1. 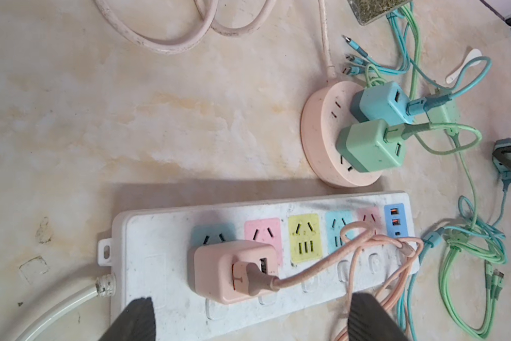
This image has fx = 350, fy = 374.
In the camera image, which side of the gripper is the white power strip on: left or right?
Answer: left
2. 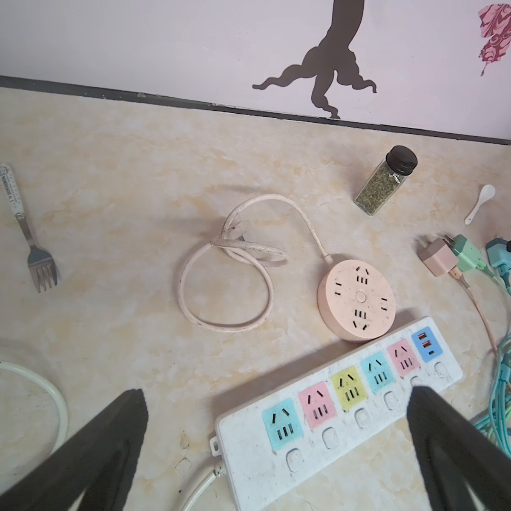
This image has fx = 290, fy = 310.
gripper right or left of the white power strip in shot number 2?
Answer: left
